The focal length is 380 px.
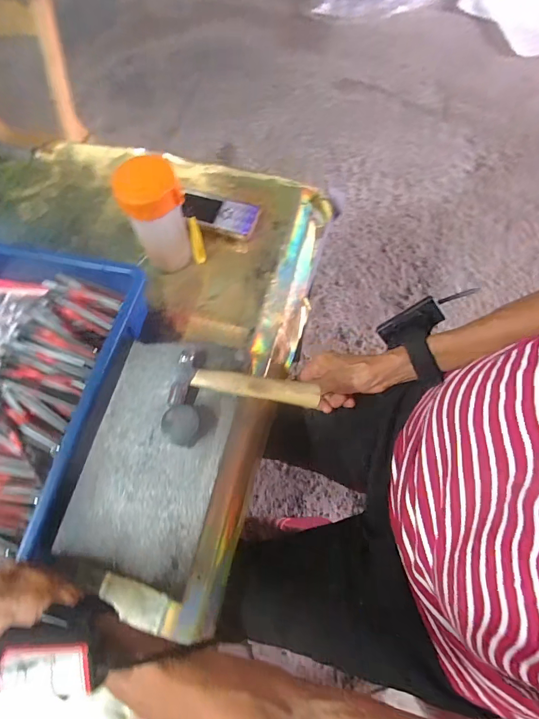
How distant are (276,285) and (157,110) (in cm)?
144.5

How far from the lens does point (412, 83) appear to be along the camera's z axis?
1500mm

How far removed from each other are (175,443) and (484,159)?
4.703 ft

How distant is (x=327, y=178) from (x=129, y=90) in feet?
2.884

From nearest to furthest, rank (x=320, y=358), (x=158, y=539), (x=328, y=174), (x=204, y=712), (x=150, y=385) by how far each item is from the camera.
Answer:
(x=204, y=712)
(x=158, y=539)
(x=150, y=385)
(x=320, y=358)
(x=328, y=174)

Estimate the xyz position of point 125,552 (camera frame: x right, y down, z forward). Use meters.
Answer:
(-0.134, 0.179, 0.327)

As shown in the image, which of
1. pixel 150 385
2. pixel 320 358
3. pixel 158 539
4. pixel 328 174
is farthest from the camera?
pixel 328 174

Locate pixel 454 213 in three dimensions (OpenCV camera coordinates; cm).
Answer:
(54.6, -42.8, 125.8)

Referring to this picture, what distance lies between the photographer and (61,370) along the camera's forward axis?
0.404 metres

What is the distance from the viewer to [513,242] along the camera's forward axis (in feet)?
3.970

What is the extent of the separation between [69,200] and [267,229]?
31.3 cm

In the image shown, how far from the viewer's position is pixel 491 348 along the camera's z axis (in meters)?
0.400

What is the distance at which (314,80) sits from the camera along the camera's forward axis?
1.553m

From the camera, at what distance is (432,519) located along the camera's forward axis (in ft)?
1.042

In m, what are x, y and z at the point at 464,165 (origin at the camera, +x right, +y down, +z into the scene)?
(0.609, -0.609, 1.347)

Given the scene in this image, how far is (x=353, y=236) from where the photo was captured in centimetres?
123.9

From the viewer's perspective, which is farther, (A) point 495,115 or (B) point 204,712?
(A) point 495,115

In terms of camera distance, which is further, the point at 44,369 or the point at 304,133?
the point at 304,133

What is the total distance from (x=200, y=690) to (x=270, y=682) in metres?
0.043

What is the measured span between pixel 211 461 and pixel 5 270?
1.371ft

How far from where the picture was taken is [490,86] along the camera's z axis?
1.495 m

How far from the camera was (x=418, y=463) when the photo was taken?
1.164 feet
